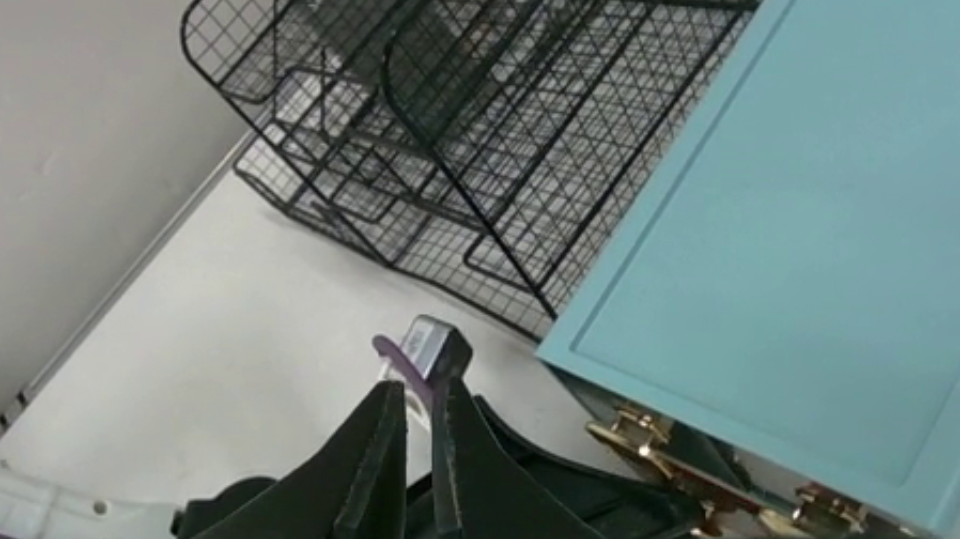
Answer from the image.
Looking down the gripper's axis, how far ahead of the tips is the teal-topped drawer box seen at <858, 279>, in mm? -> Roughly 110 mm
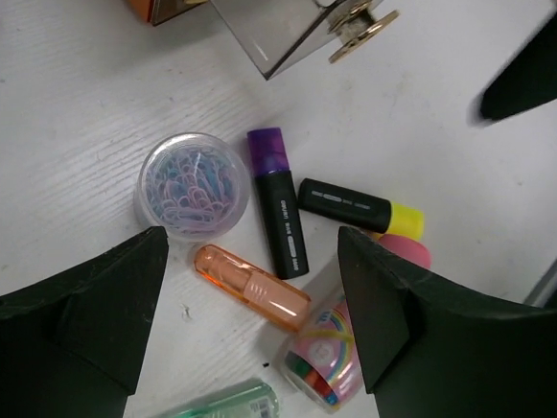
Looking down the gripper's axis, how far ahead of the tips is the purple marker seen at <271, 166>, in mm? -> Roughly 95 mm
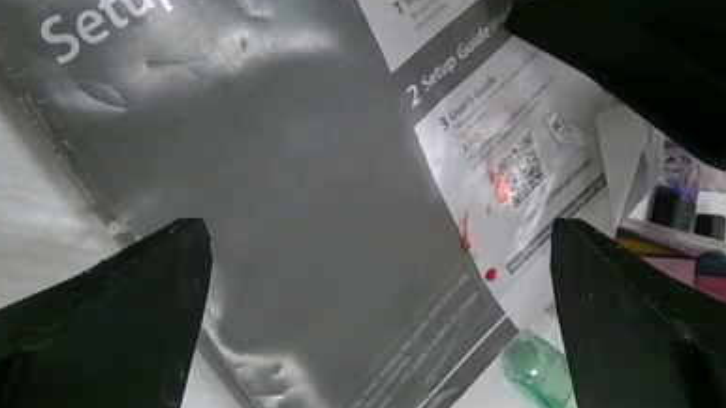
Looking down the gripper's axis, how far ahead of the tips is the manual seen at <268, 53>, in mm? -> Roughly 55 mm
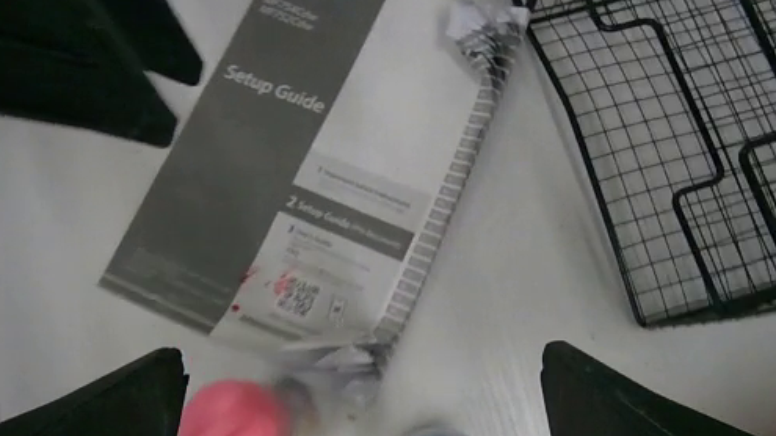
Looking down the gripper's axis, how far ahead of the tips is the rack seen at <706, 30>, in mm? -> Roughly 308 mm
